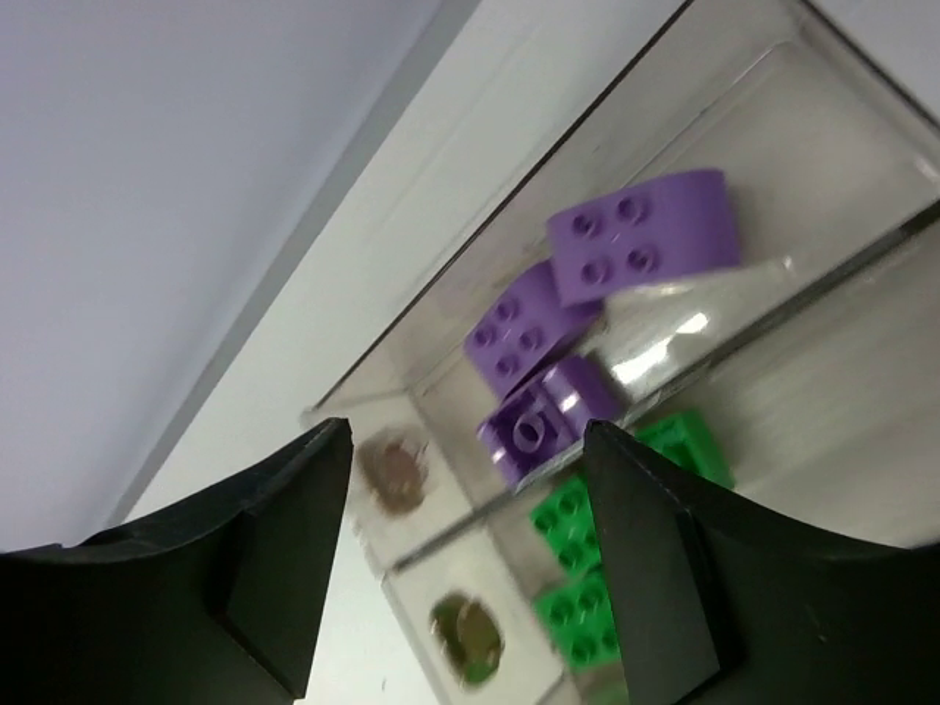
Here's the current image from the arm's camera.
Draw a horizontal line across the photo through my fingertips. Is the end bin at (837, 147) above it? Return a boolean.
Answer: true
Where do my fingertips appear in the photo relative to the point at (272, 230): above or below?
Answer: below
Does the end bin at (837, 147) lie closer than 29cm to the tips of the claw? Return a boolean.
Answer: true
